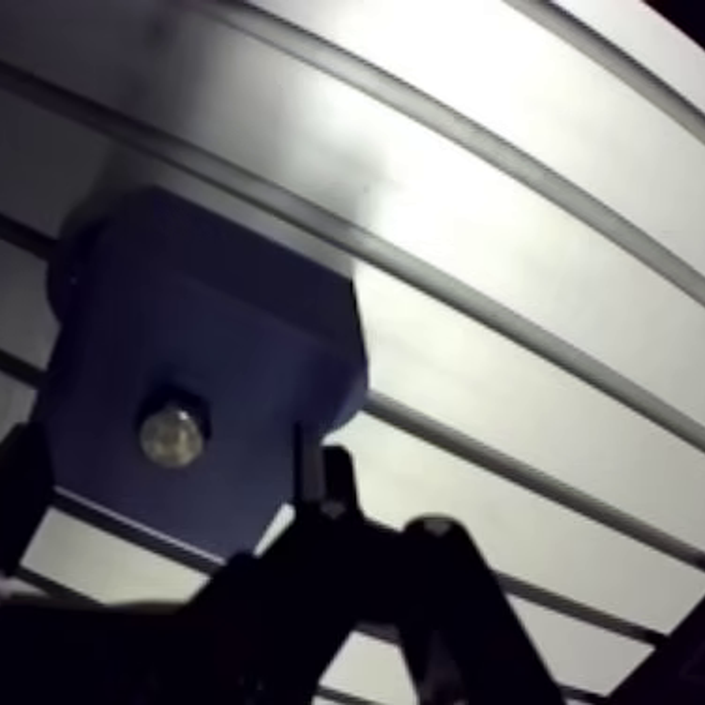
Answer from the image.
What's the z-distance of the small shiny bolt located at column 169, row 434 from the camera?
Around 179 millimetres.
